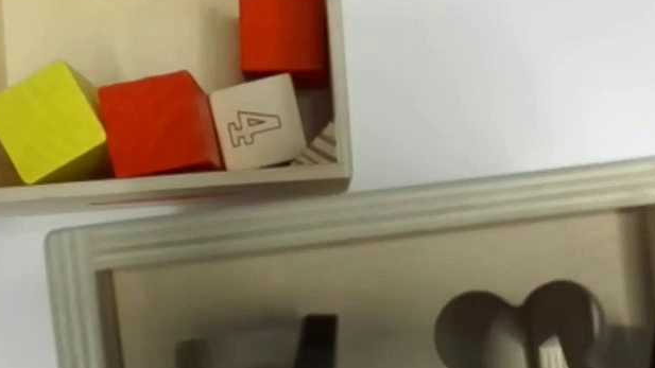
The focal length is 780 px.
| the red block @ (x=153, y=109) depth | 0.239 m. |
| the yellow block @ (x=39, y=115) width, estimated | 0.030 m. |
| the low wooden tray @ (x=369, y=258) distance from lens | 0.169 m. |
